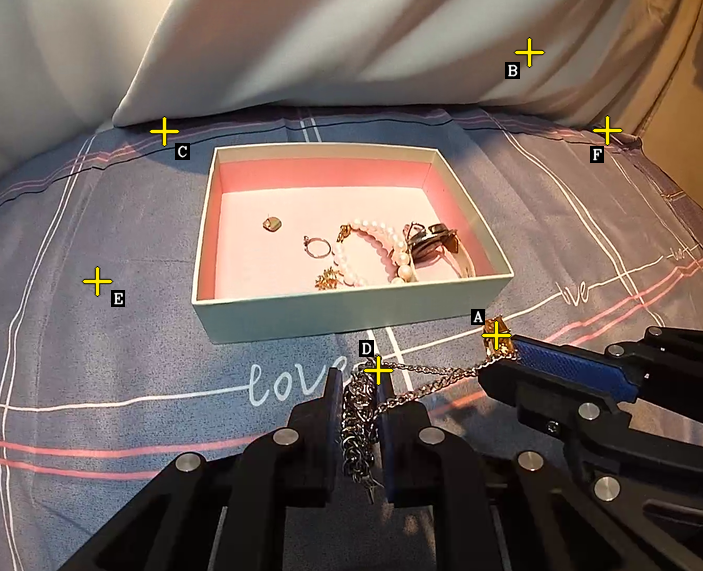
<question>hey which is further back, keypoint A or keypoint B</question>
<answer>keypoint B</answer>
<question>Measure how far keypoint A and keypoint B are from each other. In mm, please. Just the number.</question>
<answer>440</answer>
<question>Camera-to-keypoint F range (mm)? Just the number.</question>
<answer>555</answer>
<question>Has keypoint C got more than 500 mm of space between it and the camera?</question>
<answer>No</answer>
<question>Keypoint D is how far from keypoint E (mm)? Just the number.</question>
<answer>229</answer>
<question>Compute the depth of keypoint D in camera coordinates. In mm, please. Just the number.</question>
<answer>117</answer>
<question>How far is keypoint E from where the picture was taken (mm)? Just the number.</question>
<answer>197</answer>
